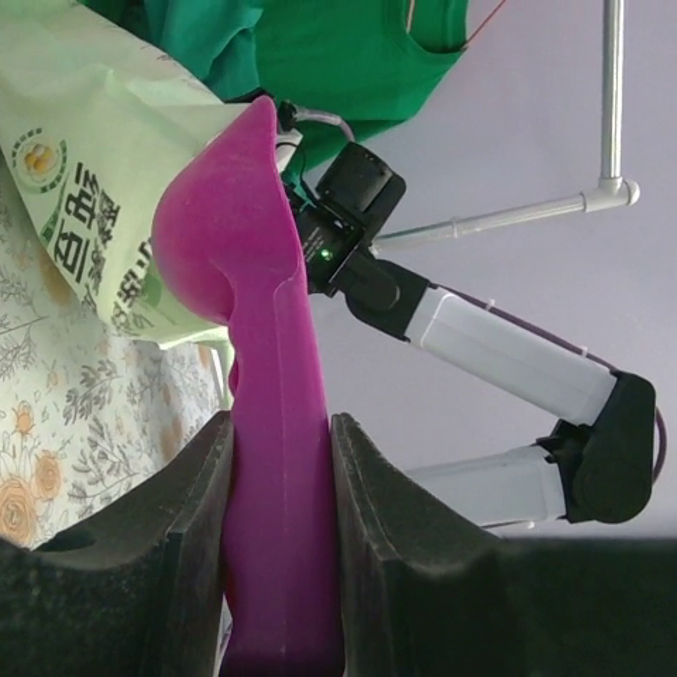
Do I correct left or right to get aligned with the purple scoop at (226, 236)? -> left
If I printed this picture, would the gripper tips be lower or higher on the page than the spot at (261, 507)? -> Higher.
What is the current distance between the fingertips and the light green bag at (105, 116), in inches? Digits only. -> 8.8
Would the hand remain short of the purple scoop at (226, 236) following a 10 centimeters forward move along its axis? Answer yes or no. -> No.
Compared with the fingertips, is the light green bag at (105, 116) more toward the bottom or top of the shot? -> Top.
